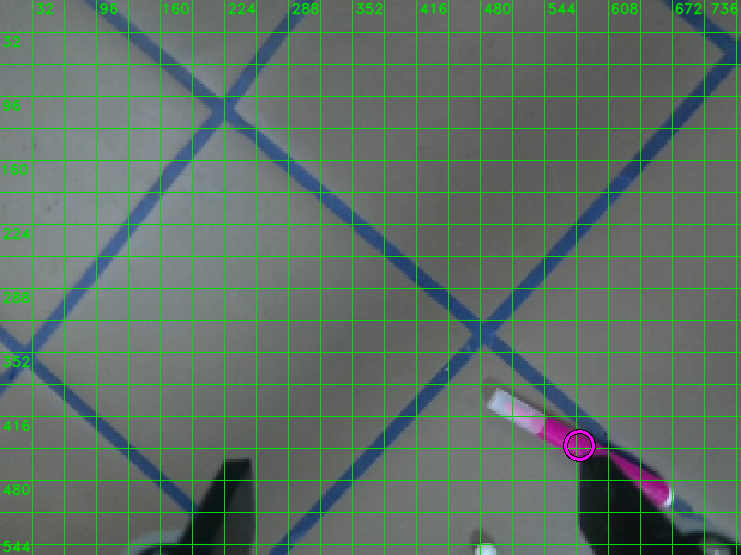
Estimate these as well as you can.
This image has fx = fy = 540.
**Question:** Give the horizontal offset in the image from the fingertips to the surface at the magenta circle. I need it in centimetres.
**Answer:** right by 12.4 cm

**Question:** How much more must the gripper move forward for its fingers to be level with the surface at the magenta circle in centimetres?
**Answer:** approximately 19.0 cm

